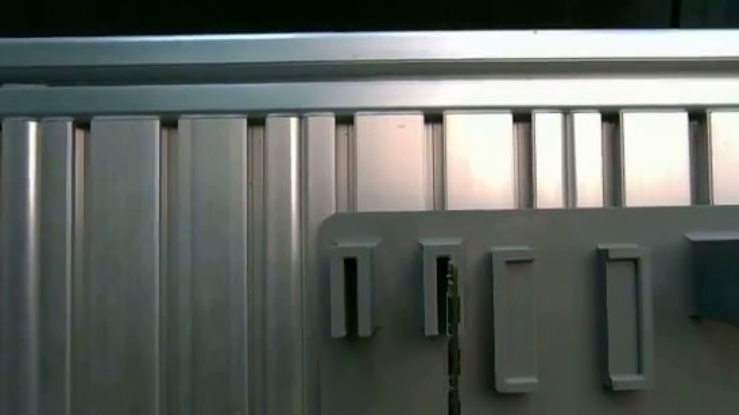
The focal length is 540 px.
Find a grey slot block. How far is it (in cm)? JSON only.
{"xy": [517, 363], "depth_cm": 21.9}
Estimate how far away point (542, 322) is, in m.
0.23
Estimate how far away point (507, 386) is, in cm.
21.6
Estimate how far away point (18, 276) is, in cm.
23.4
